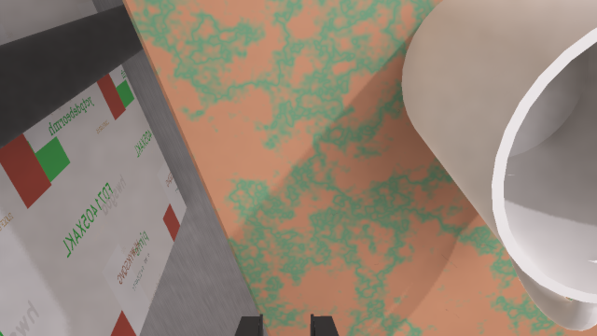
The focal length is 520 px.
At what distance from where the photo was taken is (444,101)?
0.170m

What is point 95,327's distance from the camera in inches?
27.15

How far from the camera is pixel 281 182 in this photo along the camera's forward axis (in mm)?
247

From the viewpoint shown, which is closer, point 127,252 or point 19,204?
point 19,204

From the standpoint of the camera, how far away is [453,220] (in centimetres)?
25.8

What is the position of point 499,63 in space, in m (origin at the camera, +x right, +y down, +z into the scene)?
(0.055, -0.029, 0.142)

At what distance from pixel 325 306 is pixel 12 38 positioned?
0.638m

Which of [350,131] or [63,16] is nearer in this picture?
[350,131]

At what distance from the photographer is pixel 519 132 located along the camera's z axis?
0.777 ft

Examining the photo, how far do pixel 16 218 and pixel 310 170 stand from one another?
0.488 meters

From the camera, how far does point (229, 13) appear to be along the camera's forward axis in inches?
8.53

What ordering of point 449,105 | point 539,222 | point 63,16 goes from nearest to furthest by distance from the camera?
point 449,105
point 539,222
point 63,16

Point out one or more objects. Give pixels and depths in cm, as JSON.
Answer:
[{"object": "mug", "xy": [553, 150], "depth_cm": 22.8}]

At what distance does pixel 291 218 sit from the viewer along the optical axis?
0.836 ft

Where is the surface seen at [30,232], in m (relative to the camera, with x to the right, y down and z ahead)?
(-0.319, 0.077, 0.616)

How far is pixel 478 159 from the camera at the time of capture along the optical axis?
0.140 metres

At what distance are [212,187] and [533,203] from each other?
5.52 inches

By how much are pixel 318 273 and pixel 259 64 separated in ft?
0.367
